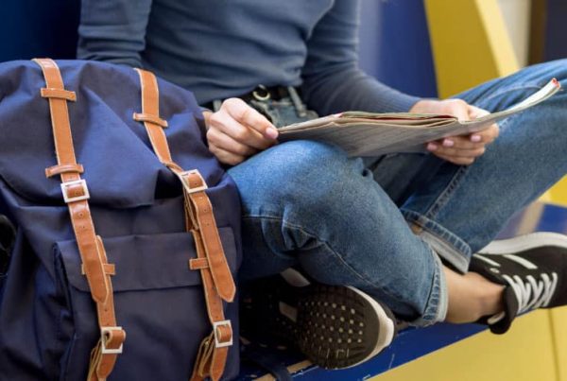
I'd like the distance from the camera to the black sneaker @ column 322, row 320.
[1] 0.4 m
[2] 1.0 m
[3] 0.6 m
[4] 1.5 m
4
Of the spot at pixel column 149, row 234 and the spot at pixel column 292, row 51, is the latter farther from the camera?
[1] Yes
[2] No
1
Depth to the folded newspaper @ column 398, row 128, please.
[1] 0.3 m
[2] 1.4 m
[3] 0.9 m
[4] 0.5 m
2
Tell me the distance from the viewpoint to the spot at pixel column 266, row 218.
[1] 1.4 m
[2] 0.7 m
1
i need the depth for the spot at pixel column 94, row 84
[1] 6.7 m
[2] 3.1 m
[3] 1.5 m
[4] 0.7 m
3
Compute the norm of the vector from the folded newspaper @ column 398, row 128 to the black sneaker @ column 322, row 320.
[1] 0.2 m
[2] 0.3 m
2
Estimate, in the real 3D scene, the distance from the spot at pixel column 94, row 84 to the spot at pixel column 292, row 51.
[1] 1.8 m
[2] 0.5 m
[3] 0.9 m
2
